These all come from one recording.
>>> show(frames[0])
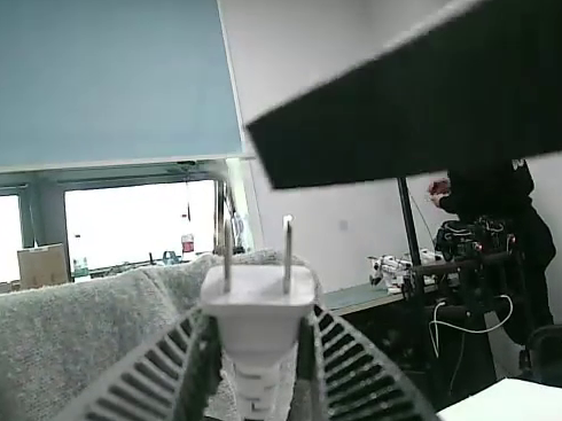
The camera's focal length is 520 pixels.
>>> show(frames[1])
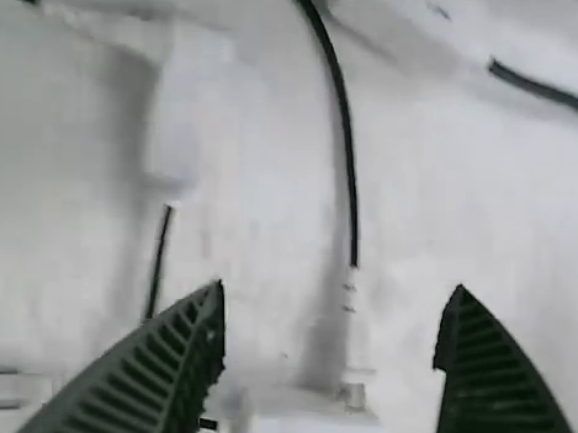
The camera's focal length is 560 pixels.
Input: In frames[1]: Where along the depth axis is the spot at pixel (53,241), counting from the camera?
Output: 19 centimetres
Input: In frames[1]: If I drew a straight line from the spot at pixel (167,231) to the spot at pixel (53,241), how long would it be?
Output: 4 centimetres
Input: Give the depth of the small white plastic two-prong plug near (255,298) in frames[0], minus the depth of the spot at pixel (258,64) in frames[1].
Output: -7 centimetres
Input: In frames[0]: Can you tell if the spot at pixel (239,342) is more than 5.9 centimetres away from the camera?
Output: Yes
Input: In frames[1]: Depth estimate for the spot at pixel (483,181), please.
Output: 21 centimetres
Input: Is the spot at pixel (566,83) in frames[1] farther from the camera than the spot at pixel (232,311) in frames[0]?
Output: Yes
